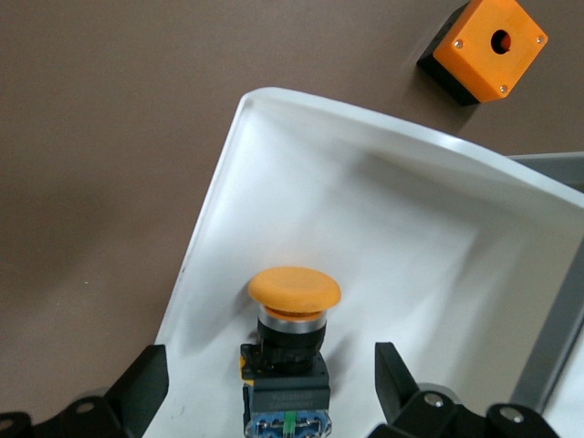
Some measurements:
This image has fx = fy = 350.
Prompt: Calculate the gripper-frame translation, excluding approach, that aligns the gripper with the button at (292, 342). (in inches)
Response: Right: 0.4 inches / up: 0.4 inches.

